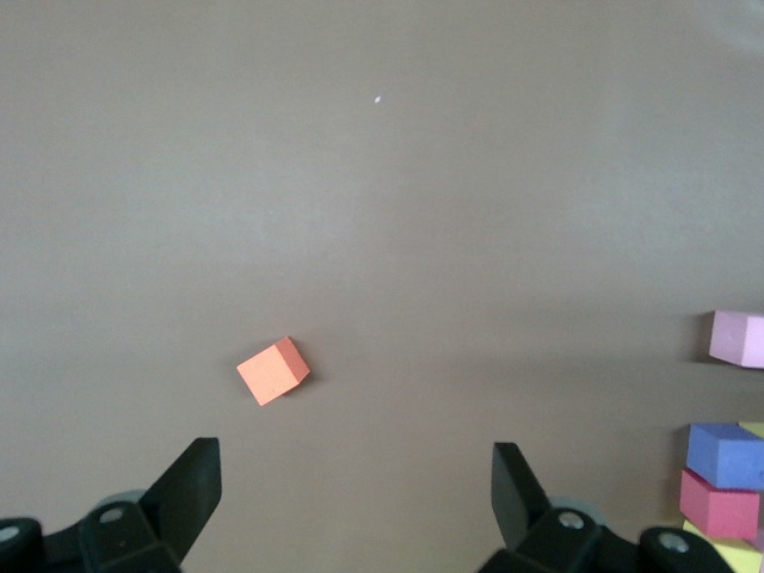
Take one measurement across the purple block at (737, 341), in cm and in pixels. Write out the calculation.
True size ~ 6.1 cm
Opposite edges: (736, 363), (740, 313)
Size in the image = sqrt((740 - 736)**2 + (363 - 313)**2) = 50 px
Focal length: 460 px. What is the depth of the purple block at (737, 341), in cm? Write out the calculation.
Depth = focal length * true size / size in the image = 460 * 6.1 / 50 = 56.1 cm
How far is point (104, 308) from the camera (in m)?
0.659
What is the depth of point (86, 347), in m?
0.666
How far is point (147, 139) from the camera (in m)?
0.633
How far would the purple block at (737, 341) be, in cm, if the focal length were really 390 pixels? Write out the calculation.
Depth = focal length * true size / size in the image = 390 * 6.1 / 50 = 47.6 cm
